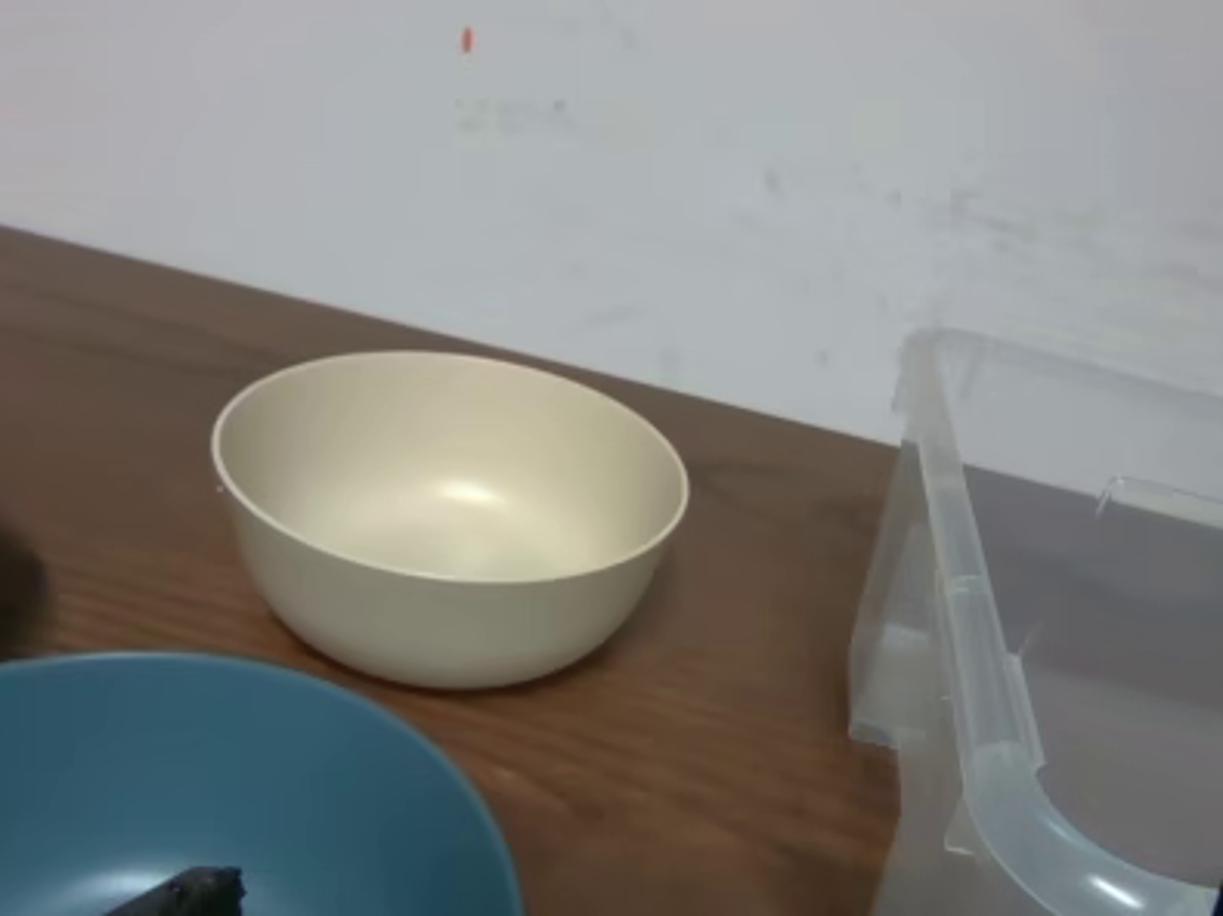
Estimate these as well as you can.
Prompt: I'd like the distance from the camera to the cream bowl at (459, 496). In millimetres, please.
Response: 439

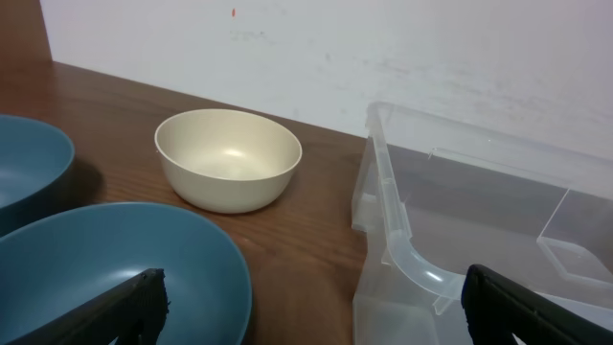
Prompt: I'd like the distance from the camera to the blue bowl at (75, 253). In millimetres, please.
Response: 241

